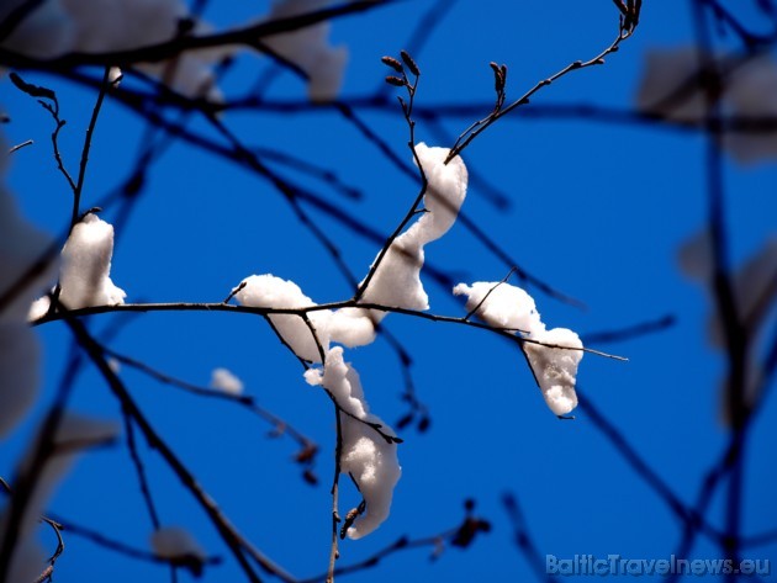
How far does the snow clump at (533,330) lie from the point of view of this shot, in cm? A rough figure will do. Approx. 74cm.
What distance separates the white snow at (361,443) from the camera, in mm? Approx. 731mm.
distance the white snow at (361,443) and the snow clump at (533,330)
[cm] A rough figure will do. Approx. 14cm.
